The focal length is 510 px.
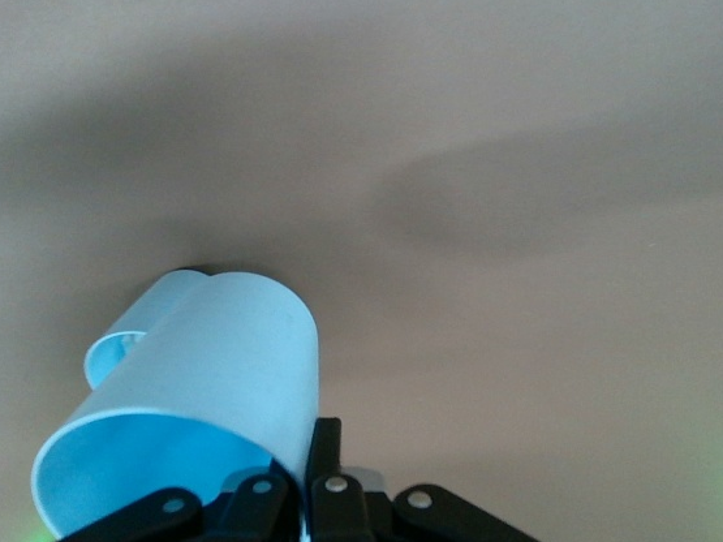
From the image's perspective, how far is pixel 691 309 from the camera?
0.34 meters

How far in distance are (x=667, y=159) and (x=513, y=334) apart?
0.479 ft

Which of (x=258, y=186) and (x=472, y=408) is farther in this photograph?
(x=472, y=408)

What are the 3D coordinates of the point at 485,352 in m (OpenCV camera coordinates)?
(0.090, 0.059, 0.371)

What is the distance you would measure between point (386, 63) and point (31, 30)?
19.4cm

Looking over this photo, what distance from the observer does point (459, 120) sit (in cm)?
28.2

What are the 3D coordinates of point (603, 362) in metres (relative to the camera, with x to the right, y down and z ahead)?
(0.176, 0.067, 0.371)

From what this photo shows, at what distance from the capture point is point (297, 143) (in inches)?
11.55

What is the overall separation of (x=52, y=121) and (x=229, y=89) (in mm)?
113

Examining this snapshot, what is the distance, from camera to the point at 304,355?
0.17 meters

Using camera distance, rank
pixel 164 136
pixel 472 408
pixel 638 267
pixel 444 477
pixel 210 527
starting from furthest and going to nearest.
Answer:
pixel 444 477
pixel 472 408
pixel 638 267
pixel 164 136
pixel 210 527

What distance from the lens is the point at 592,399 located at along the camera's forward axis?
39.1 cm

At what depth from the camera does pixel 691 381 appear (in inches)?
14.79

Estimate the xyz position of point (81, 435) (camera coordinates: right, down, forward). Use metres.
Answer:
(-0.082, 0.048, 0.145)

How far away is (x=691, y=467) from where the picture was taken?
427mm

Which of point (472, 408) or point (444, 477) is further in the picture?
point (444, 477)

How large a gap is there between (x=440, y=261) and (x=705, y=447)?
0.918 feet

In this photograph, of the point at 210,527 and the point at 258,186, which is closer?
the point at 210,527

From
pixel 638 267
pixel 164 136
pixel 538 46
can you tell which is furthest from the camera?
pixel 638 267

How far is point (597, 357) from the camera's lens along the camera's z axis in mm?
369

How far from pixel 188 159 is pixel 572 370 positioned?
1.003ft

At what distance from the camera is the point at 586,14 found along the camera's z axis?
0.25m

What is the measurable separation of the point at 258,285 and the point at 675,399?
13.98 inches
